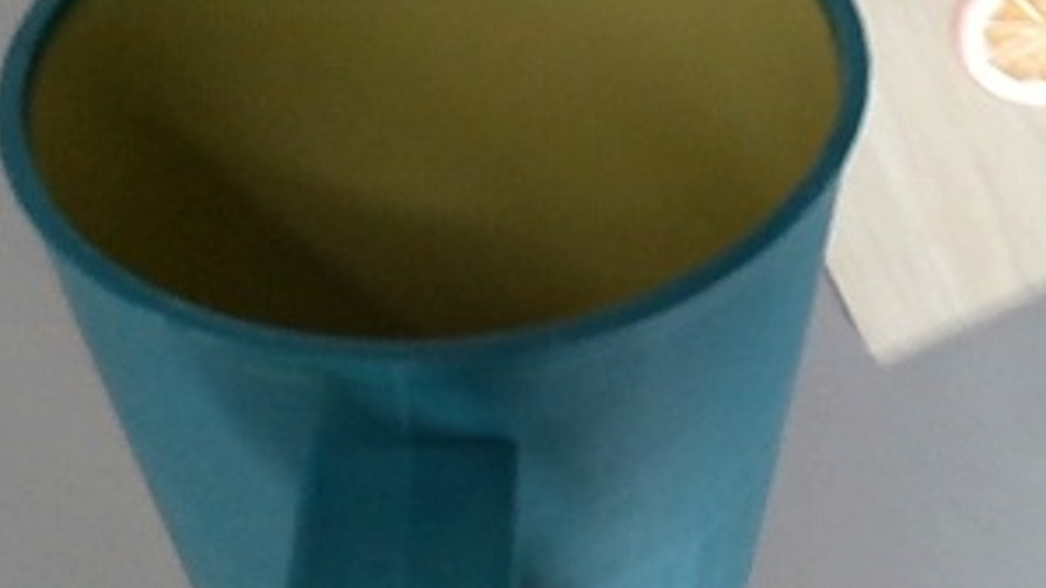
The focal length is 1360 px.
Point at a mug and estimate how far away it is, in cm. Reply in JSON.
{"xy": [425, 145], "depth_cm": 17.2}
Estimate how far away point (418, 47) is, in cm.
16.3
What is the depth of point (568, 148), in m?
0.172
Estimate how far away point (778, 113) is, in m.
0.146
